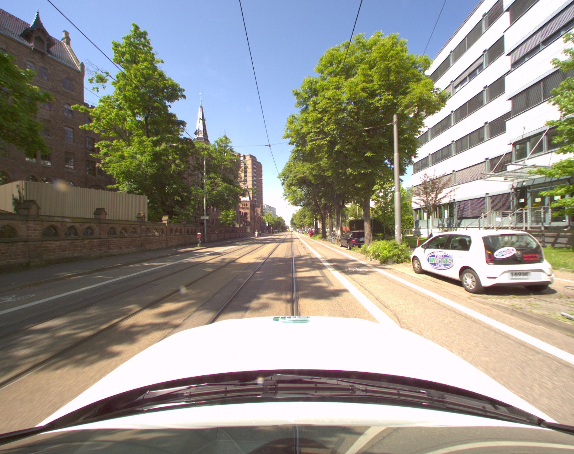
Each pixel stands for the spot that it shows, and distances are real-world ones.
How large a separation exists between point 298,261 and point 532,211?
16.1 metres

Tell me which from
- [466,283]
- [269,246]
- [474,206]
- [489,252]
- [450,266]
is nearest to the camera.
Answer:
[489,252]

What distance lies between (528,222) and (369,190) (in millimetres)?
8648

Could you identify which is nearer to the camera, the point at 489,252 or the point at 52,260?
the point at 489,252

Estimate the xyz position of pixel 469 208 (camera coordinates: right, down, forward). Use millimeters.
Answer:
(18722, -1842, 23649)

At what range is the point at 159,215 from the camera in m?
22.7

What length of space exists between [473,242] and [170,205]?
35.6 m

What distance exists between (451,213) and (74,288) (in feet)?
98.9

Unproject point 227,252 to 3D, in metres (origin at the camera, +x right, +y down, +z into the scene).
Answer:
(-4.31, 1.81, 16.76)

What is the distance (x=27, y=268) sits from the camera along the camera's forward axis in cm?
960

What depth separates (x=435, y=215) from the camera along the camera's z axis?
27.6m

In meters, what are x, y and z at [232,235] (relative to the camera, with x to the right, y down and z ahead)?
(-10.09, 1.51, 42.80)

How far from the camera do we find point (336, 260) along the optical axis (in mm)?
11215

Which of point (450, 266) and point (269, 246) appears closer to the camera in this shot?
point (450, 266)

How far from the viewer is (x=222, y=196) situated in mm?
34061

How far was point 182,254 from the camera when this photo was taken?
1629 cm

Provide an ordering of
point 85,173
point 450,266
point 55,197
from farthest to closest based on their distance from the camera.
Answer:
1. point 85,173
2. point 55,197
3. point 450,266

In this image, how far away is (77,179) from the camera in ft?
104

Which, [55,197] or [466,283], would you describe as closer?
[466,283]

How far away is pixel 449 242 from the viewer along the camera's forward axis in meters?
6.42

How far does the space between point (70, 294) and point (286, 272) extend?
5996mm

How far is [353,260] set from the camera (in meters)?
11.1

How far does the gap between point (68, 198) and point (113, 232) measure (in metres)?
4.21
